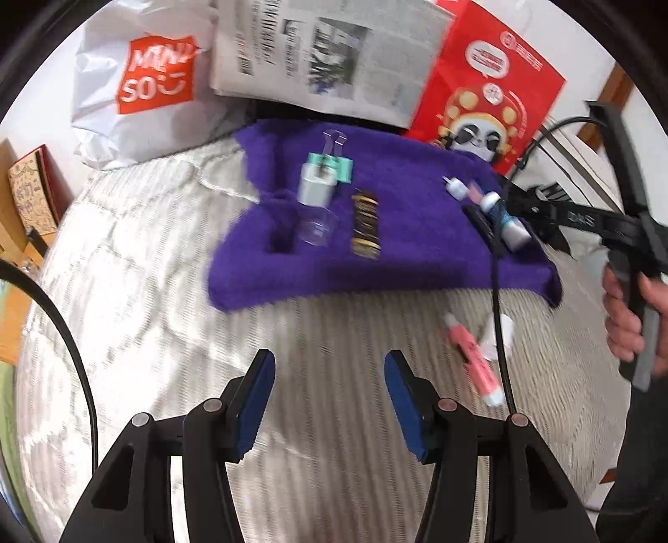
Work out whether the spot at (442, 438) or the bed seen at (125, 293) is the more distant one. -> The bed seen at (125, 293).
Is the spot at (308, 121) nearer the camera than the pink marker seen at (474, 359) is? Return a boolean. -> False
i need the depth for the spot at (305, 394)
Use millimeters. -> 147 mm.
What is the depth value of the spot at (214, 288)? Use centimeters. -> 15.1 cm.
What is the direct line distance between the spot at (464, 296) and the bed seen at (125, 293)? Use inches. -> 11.2 in.
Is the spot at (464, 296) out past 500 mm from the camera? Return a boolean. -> False
